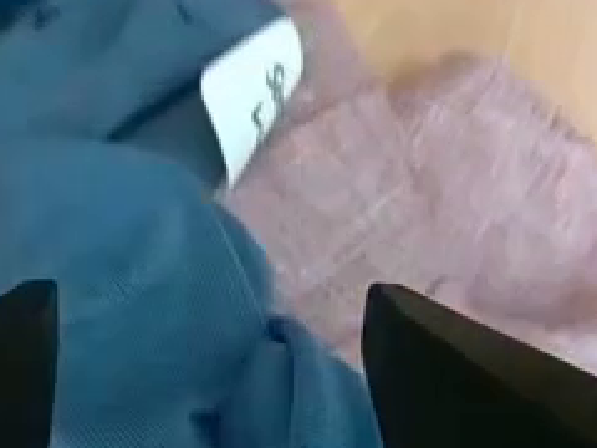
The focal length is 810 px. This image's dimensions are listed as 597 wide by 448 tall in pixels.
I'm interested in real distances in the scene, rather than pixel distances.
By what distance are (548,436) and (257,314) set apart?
0.325ft

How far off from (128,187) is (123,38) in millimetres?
41

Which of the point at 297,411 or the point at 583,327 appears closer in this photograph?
the point at 297,411

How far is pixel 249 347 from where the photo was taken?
0.164 m

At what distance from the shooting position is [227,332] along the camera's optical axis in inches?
6.38

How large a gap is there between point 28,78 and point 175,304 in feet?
0.217

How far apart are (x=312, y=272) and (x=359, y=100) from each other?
0.170ft

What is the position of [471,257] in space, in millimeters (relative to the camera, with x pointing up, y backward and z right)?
(-9, -253, 48)

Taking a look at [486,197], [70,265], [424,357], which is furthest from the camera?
[486,197]

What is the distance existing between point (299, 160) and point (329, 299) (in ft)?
0.109

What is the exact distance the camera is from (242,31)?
0.186 metres

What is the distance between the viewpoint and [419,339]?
90 millimetres

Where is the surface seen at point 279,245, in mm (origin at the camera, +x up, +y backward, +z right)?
(-5, -186, -5)

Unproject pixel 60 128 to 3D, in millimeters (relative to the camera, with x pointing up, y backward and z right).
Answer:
(22, -175, -53)

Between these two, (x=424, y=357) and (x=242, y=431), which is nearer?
(x=424, y=357)

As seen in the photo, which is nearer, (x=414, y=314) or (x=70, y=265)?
(x=414, y=314)

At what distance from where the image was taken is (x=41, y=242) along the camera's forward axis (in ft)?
0.507

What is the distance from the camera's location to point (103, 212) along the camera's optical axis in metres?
0.158

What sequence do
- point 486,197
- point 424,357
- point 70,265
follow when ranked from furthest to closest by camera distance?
point 486,197 → point 70,265 → point 424,357

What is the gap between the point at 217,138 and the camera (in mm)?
180

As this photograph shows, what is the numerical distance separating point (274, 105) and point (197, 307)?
0.182ft

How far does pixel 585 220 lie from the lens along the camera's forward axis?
26.8 centimetres

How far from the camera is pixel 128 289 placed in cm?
15.4
